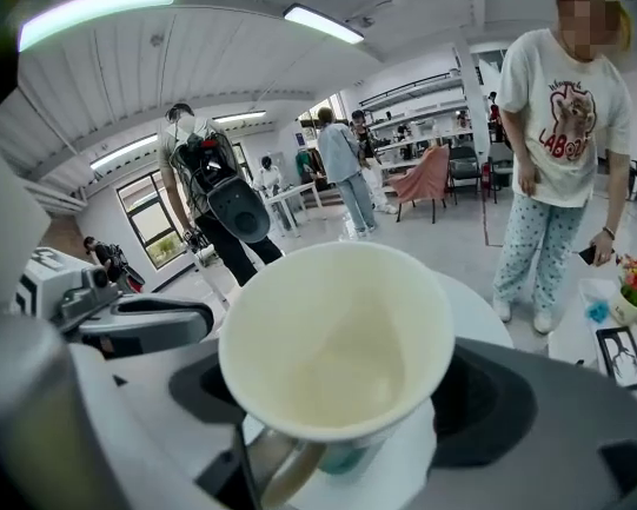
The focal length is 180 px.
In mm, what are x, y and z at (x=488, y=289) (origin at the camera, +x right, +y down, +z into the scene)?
(1107, 239, 867)

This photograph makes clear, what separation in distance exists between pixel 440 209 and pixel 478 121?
1.561m

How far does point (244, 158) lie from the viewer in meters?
4.385

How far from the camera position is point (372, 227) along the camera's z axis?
2274 mm

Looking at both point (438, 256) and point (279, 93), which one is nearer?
point (438, 256)

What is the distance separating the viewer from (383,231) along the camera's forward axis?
2.142 m

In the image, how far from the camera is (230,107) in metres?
2.607

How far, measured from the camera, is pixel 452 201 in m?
2.116

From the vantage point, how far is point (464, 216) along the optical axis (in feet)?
5.574

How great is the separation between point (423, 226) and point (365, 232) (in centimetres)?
73.2

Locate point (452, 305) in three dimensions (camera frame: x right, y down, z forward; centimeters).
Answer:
(24.0, 9.5, 26.4)

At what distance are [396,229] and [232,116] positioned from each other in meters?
3.414

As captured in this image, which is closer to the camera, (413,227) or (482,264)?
(482,264)

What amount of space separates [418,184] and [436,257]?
927mm

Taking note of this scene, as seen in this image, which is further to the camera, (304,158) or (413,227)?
(304,158)

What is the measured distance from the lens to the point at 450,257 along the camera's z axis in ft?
4.166

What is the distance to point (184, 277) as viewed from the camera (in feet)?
11.984

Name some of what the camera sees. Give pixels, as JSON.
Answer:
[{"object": "cup", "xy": [339, 350]}]
